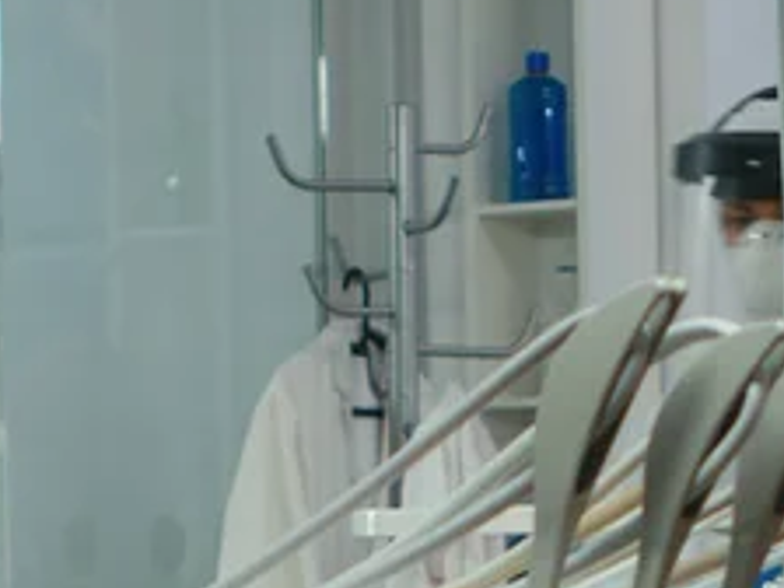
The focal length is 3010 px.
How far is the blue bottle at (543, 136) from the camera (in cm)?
485.5
